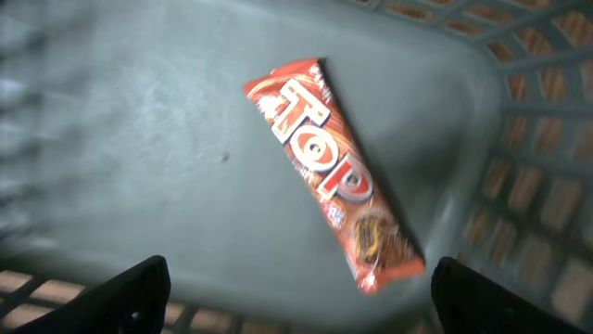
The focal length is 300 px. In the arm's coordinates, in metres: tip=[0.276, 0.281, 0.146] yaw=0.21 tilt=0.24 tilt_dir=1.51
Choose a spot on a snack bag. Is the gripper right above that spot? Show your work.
Snack bag: at (291, 96)
Where the gripper would land: (286, 176)
Offset right in the picture ≈ 0.003 m
Offset up in the picture ≈ 0.054 m
Picture right, in the arm's axes = (cos(yaw), sin(yaw)) = (cos(0.21), sin(0.21)) = (0.978, 0.208)
Picture up, in the arm's axes = (-sin(yaw), cos(yaw)) = (-0.208, 0.978)
Move = offset right · picture right + offset up · picture up = 0.003 · (0.978, 0.208) + 0.054 · (-0.208, 0.978) = (-0.008, 0.053) m
New position = tip + move = (0.276, 0.281) + (-0.008, 0.053) = (0.268, 0.334) m
Length of the move = √((-0.008)² + 0.053²) = 0.054 m
Lined up (within 0.02 m)? 0.054 ≥ 0.02, so no
